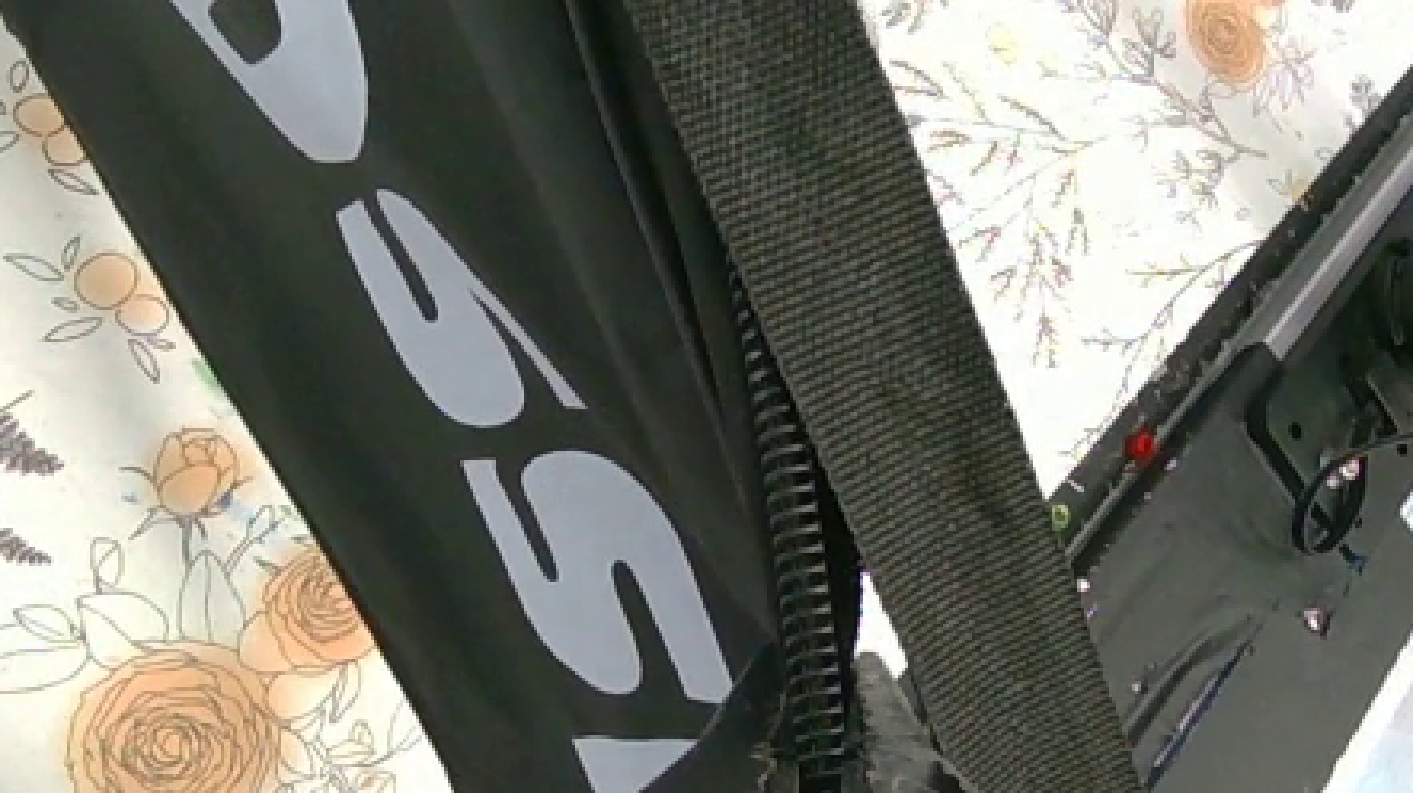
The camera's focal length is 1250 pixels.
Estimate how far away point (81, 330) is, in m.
0.257
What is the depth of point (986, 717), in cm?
11.2
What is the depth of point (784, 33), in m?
0.103
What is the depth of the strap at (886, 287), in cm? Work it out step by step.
Real span ≈ 1.7 cm
Opposite edges: (767, 341), (951, 259)
Span in the image = √((951 - 767)² + (341 - 259)²) = 201 px
Depth = focal length × real span / span in the image = 1250 × 1.7 / 201 = 10.6 cm
